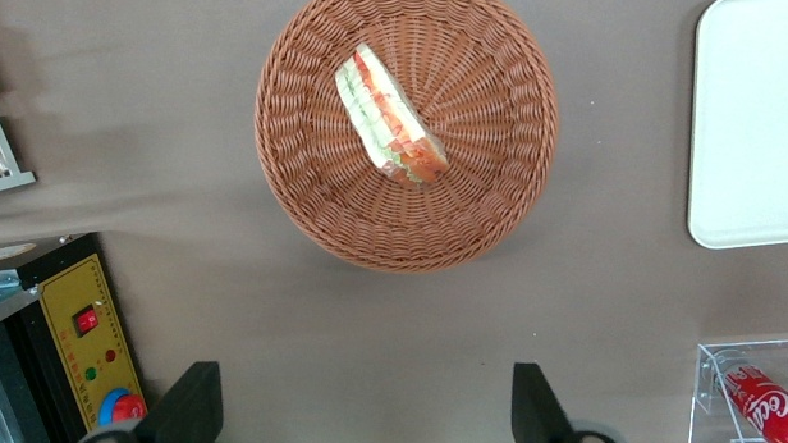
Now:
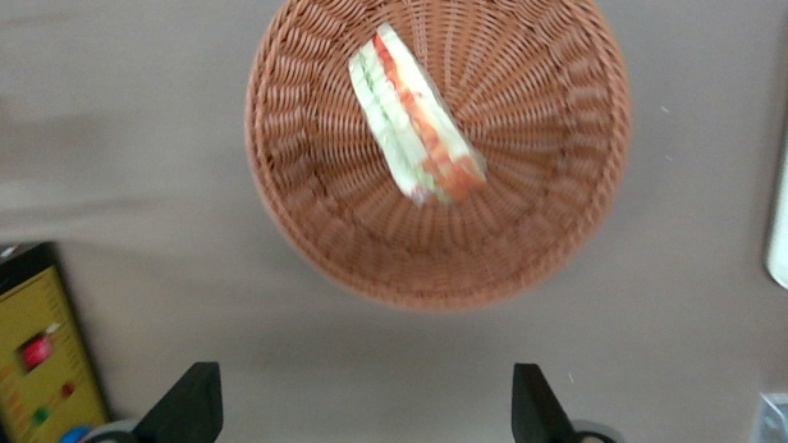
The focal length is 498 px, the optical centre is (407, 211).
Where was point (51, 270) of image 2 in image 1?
[95, 256]
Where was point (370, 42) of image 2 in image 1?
[351, 58]
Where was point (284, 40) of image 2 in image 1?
[284, 58]
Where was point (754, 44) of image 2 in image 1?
[657, 48]
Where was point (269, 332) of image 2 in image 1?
[277, 304]
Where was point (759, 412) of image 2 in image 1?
[697, 359]
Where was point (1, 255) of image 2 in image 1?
[57, 243]
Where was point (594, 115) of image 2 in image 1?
[530, 108]
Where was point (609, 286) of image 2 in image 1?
[560, 252]
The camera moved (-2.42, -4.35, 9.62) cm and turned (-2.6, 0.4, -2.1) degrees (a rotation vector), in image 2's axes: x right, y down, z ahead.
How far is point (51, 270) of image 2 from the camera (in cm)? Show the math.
In image 1: (95, 256)
Lens distortion: small
With the camera's turn undone = (95, 256) rotated by (2.6, -0.4, 2.1) degrees = (90, 222)
Disparity in y = 222 − 270 = -48 px
Pixels from centre = 222 − 211 = 11 px
Depth = (focal length × move down − pixels from centre × move ahead) / disparity = (498 × (-4.35) − 11 × 9.62) / (-48) = (-2166.3 − 105.82) / (-48) = -2272.12 / (-48) = 47.3 cm
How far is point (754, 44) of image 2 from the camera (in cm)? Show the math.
In image 1: (657, 48)
Lens distortion: small
With the camera's turn undone = (657, 48) rotated by (2.6, -0.4, 2.1) degrees = (663, 33)
Disparity in x = 663 − 754 = -91 px
Pixels from centre = 663 − 407 = 256 px
Depth = (focal length × move right − pixels from centre × move ahead) / disparity = (498 × (-2.42) − 256 × 9.62) / (-91) = (-1205.16 − 2462.72) / (-91) = -3667.88 / (-91) = 40.3 cm
